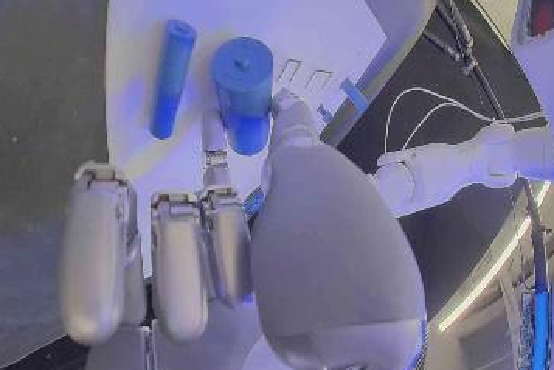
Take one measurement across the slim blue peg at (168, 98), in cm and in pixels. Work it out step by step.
Physical size ≈ 5.0 cm
Opposite edges: (161, 139), (182, 23)
Size in the image = √((182 - 161)² + (139 - 23)²) = 118 px
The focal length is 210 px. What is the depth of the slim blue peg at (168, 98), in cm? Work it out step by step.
Depth = focal length · physical size / size in the image = 210 · 5.0 / 118 = 8.9 cm
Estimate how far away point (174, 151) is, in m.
0.15
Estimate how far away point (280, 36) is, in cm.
13.7
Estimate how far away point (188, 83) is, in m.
0.11
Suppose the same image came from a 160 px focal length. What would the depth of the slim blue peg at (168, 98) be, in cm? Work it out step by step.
Depth = focal length · physical size / size in the image = 160 · 5.0 / 118 = 6.8 cm
